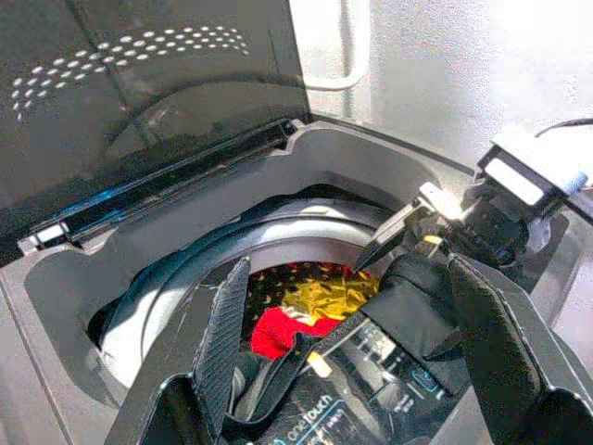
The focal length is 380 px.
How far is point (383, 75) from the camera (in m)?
0.848
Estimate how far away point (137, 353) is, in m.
0.430
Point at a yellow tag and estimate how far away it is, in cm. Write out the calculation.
Location: (316, 361)
Edge pixels: (310, 354), (328, 376)
Span in the image = sqrt((328 - 310)^2 + (376 - 354)^2) = 28 px
Physical span ≈ 1.7 cm
Distance = focal length * physical span / span in the image = 380 * 1.7 / 28 = 23.1 cm
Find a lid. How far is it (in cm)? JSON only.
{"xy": [120, 88], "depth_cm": 38.7}
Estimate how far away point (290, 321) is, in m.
0.657
